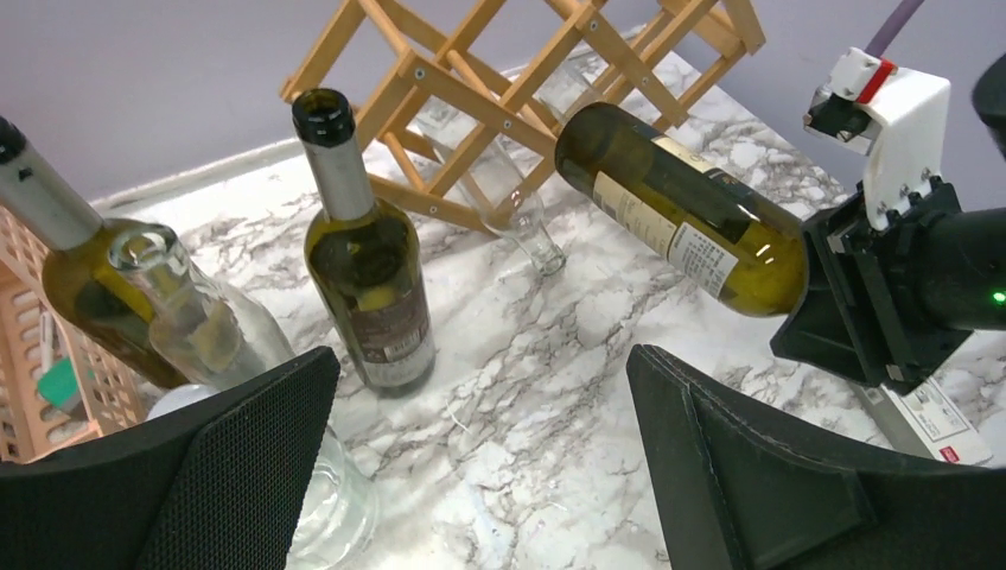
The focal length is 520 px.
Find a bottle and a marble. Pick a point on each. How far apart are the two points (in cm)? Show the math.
Bottle: at (704, 220), depth ≈ 34.0 cm
Marble: at (501, 457), depth ≈ 44.4 cm
Gap across the image ≈ 23.5 cm
Depth gap = 44.4 - 34.0 = 10.4 cm
Straight-line distance = √(gap across the image² + depth gap²) = √(23.5² + 10.4²) = 25.7 cm
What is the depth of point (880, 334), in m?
0.269
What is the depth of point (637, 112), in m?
0.711
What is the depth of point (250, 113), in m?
0.609
